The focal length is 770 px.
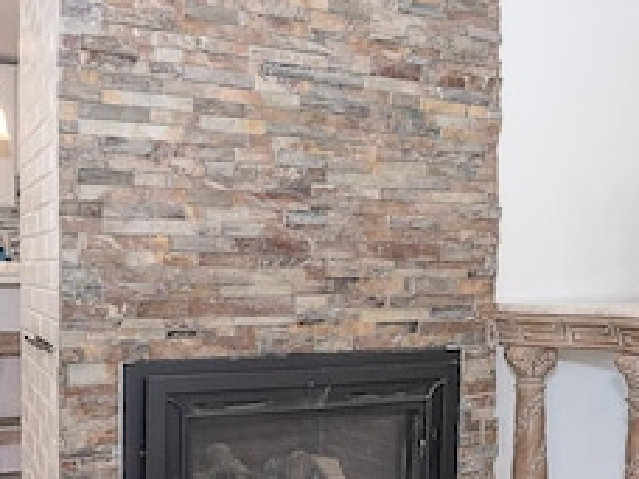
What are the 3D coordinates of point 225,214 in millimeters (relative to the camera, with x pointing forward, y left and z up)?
(2068, 255, 61)

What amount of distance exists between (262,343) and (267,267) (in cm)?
21

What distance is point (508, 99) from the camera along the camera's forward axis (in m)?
2.70

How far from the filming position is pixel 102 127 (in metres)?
1.93

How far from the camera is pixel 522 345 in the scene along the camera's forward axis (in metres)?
2.45

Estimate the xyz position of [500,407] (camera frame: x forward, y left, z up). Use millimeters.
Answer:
(2649, -622, -590)

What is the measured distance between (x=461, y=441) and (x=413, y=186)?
822 millimetres

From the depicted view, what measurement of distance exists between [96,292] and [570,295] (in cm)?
175

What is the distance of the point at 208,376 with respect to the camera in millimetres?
1994

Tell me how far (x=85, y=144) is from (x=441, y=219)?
1.11 meters

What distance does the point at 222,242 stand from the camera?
2060mm

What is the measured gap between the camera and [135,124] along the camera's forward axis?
77.6 inches

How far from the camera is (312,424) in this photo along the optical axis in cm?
218

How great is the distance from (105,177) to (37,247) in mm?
455

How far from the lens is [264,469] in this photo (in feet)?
6.97

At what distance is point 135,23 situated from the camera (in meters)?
1.99

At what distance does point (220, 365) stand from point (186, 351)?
0.10 metres

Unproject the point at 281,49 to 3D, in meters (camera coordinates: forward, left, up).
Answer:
(2.18, 0.11, 0.52)
